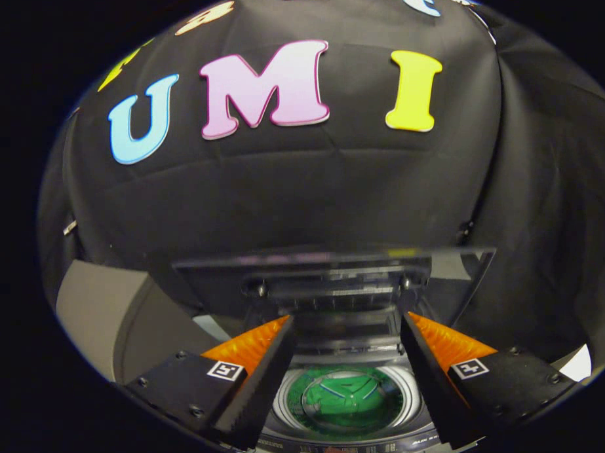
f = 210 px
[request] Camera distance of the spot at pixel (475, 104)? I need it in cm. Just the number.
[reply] 39.0
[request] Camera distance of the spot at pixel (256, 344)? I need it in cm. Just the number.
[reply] 10.5
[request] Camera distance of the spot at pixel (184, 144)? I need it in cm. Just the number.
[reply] 52.3
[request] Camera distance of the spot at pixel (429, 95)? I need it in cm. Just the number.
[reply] 41.4
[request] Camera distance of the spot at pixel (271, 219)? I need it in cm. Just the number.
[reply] 66.7
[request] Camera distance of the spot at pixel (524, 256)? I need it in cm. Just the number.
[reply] 39.3
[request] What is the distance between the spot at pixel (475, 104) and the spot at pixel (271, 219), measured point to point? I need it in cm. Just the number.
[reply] 78.1
